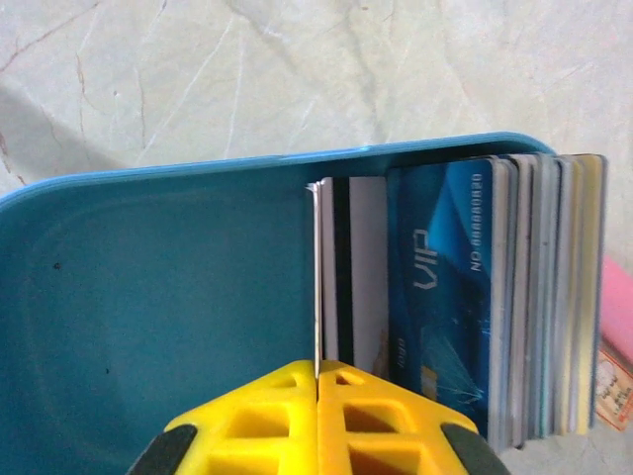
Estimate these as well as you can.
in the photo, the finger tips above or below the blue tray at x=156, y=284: below
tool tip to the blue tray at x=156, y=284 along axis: 42 mm
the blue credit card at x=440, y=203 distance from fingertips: 64 mm
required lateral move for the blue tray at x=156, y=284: left
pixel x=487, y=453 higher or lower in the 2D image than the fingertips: lower
